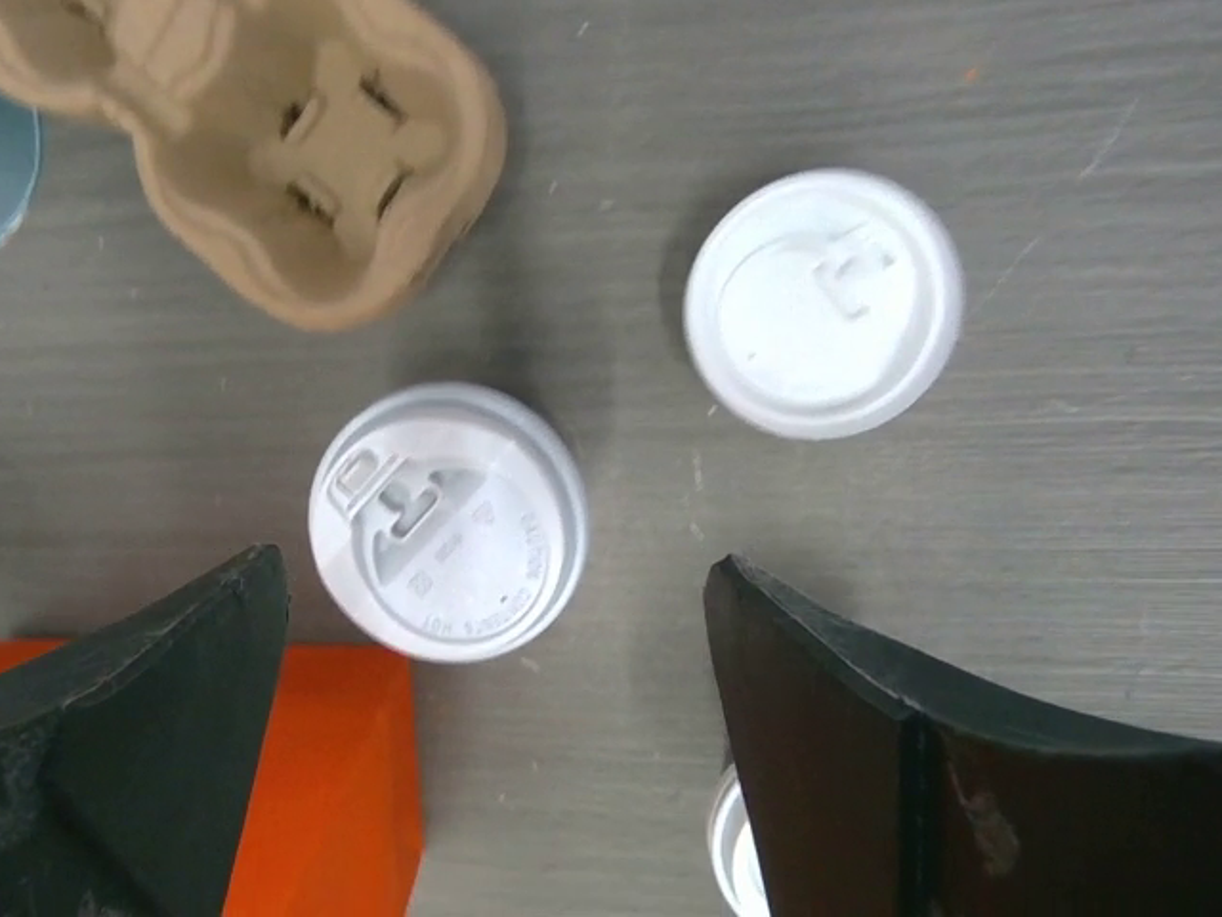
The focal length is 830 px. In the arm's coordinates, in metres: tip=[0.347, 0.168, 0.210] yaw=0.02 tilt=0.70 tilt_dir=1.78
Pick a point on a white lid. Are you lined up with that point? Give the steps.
White lid: at (827, 295)
Going straight down, the gripper lands at: (551, 467)
Gap right in the picture ≈ 0.093 m
Gap up in the picture ≈ 0.051 m
Picture right, in the arm's axes = (cos(yaw), sin(yaw)) = (cos(0.02), sin(0.02)) = (1.000, 0.020)
Picture up, in the arm's axes = (-sin(yaw), cos(yaw)) = (-0.020, 1.000)
Move = gap right × picture right + gap up × picture up = 0.093 × (1.000, 0.020) + 0.051 × (-0.020, 1.000) = (0.092, 0.053) m
New position = tip + move = (0.347, 0.168) + (0.092, 0.053) = (0.439, 0.221) m
Distance to move = √(0.092² + 0.053²) = 0.106 m
Lined up (within 0.02 m)? 0.106 ≥ 0.02, so no
